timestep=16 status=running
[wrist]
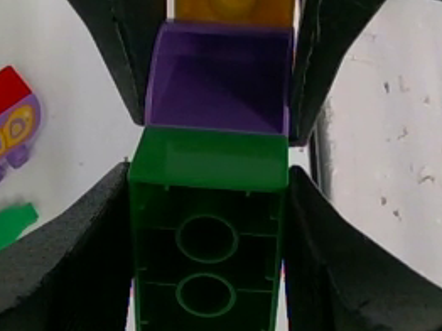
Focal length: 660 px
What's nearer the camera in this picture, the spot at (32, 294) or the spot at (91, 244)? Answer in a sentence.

The spot at (32, 294) is in front.

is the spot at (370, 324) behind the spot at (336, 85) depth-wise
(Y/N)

N

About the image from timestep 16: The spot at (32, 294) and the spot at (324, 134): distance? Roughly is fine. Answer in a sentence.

My estimate is 359 millimetres.

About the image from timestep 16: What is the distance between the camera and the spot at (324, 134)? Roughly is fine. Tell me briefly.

425 millimetres.

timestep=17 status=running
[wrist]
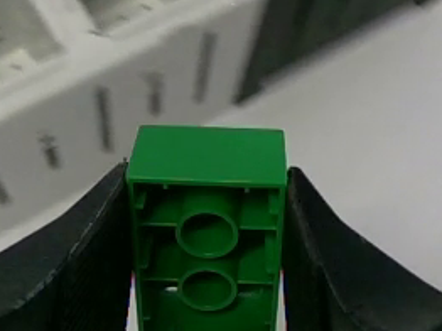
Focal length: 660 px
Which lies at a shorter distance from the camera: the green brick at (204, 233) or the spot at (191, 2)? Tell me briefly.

The green brick at (204, 233), by the look of it.

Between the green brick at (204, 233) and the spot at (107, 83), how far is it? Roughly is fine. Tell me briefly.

184 millimetres

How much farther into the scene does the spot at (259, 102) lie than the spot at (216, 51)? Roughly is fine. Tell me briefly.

97 millimetres.

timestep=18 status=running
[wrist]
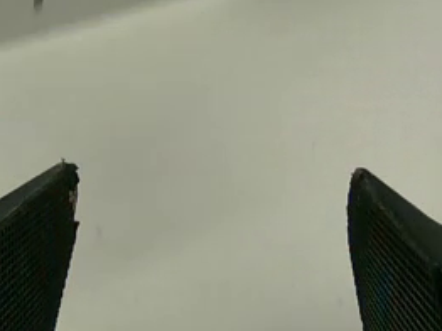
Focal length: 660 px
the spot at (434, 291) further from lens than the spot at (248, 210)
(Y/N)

N

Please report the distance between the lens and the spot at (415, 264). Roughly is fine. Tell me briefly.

Looks like 92 millimetres.

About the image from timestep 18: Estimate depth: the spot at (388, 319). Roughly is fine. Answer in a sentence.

It's roughly 109 millimetres from the lens.

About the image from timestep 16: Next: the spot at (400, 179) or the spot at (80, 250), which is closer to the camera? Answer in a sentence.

That's the spot at (80, 250).

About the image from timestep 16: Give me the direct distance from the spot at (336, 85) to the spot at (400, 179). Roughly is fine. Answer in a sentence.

I get 75 millimetres.

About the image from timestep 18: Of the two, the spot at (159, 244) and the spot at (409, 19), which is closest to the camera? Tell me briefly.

the spot at (159, 244)

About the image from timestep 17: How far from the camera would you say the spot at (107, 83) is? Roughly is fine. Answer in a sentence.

The spot at (107, 83) sits about 310 millimetres away.

